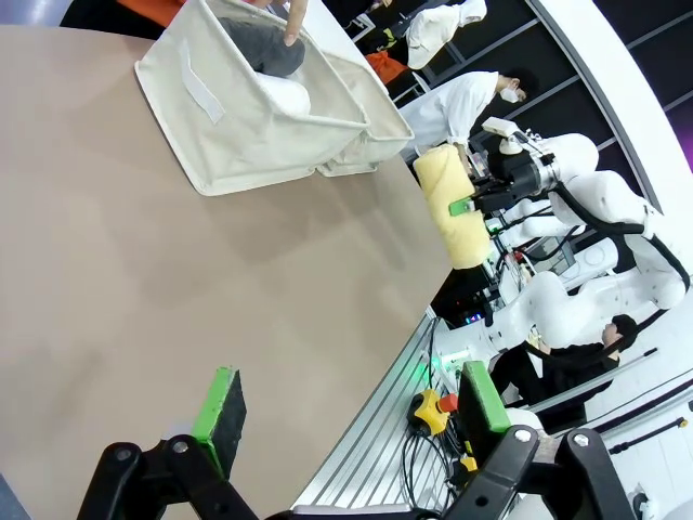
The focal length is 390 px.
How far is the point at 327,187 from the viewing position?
2.205 ft

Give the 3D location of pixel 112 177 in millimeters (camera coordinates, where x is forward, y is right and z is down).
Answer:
(327, -227, -87)

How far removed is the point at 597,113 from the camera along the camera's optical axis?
335.9cm

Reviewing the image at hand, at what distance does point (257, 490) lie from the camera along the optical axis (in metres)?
0.299

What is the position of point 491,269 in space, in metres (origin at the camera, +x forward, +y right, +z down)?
(2.169, 0.841, 0.014)

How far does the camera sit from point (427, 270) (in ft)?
2.884

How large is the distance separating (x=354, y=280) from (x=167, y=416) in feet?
1.242

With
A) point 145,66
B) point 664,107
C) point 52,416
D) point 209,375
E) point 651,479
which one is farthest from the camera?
point 664,107

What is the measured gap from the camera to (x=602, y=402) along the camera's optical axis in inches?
100.36

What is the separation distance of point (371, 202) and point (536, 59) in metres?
4.086

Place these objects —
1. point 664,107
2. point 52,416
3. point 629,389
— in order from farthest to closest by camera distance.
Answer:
point 664,107
point 629,389
point 52,416

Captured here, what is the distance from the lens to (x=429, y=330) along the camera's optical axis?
3.668 feet

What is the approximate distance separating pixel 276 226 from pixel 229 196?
78 millimetres

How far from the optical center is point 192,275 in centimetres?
35.9

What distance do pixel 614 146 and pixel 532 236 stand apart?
2585 mm

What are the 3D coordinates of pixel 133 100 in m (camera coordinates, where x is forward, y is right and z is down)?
(0.388, -0.251, -0.197)

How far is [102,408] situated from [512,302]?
0.991 meters

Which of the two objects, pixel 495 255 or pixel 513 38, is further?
pixel 513 38

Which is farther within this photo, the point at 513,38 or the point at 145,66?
the point at 513,38

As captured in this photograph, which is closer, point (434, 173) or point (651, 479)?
point (434, 173)

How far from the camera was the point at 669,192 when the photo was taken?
117.70 inches

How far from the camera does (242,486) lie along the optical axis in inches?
11.41

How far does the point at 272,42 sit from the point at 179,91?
17.4 cm
